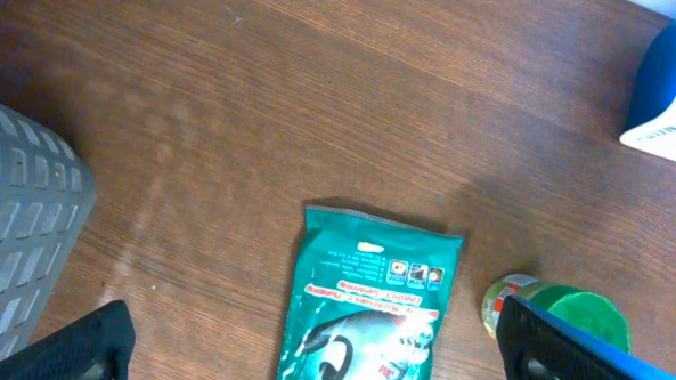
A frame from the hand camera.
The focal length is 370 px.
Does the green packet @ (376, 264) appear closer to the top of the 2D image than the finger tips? yes
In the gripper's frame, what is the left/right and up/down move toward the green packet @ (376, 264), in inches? right by 1.9, then down by 4.8
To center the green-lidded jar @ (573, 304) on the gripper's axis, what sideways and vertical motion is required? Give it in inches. right by 7.0, then down by 4.4
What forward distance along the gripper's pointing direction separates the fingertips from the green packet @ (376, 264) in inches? 7.1
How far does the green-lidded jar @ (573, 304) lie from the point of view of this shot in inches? 10.1
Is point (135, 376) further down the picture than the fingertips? yes
